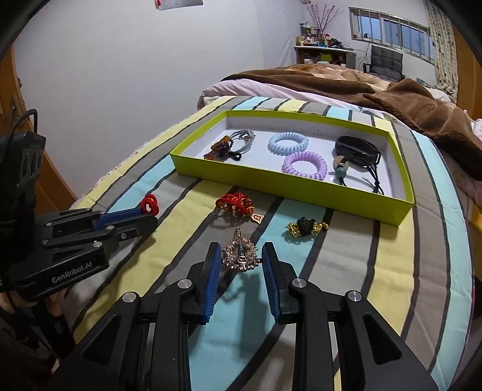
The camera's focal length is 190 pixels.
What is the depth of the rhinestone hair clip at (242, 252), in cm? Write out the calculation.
True size ~ 2.4 cm
Endpoints: (233, 269), (250, 241)
Size in the image = sqrt((250 - 233)**2 + (269 - 241)**2) = 33 px
Distance = focal length * true size / size in the image = 190 * 2.4 / 33 = 13.8 cm
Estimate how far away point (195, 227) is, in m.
0.175
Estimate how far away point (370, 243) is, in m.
0.130
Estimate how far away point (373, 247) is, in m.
0.126
